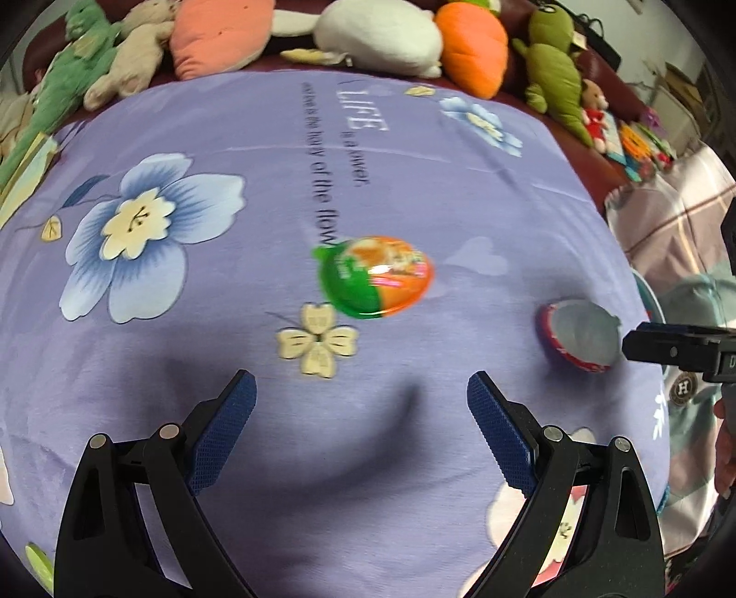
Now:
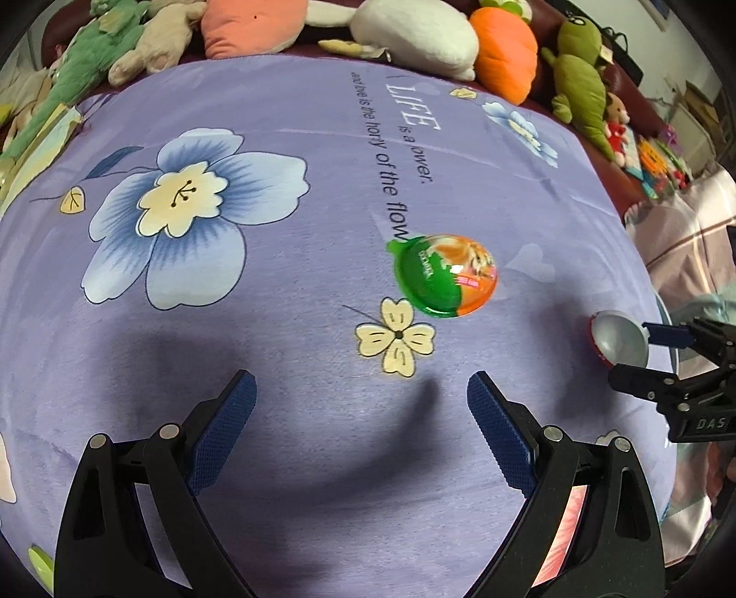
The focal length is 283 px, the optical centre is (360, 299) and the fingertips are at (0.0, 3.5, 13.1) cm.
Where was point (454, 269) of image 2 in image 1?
[375, 270]
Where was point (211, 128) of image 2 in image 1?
[167, 153]
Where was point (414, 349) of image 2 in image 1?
[335, 351]
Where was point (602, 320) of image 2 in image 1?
[563, 311]
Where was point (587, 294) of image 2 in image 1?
[547, 285]
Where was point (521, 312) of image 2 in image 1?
[460, 308]
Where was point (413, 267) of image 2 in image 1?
[332, 271]
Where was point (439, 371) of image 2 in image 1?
[361, 372]
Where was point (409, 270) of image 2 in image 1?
[331, 274]
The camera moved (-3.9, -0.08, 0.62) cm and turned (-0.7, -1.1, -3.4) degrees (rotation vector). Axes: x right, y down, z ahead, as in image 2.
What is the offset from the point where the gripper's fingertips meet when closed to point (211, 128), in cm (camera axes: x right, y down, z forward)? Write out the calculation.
In image 1: (167, 153)
Lens distortion: too large to triangulate
Estimated depth ≈ 18.6 cm
Right of the camera ≈ -12.8 cm
Down from the camera ≈ -14.7 cm
From the fingertips = (right, down, depth) - fingertips = (-12.8, -14.7, 18.6) - (0.0, 3.5, 13.1) = (-12.8, -18.2, 5.5) cm
Would closing now pinch that exact spot? no
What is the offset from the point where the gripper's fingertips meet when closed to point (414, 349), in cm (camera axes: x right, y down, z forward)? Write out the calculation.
In image 1: (335, 351)
Lens distortion: small
Without the rotation = (335, 351) rotated by (0.7, 1.1, 3.4) degrees = (338, 346)
Parallax in x = 338 - 414 = -76 px
Pixels from centre = 338 - 360 = -22 px
Depth = (focal length × move right - pixels from centre × move ahead) / parallax = (283 × (-3.9) - (-22) × 0.62) / (-76) = (-1103.7 - (-13.64)) / (-76) = -1090.06 / (-76) = 14.3 cm
Right of the camera = (x - centre x) × depth / focal length = (414 - 360) × 14.3 / 283 = 2.7 cm
Down from the camera = (y - centre y) × depth / focal length = (349 - 299) × 14.3 / 283 = 2.5 cm
From the fingertips = (right, down, depth) - fingertips = (2.7, 2.5, 14.3) - (0.0, 3.5, 13.1) = (2.7, -1.0, 1.2) cm
Would closing now pinch that exact spot? maybe
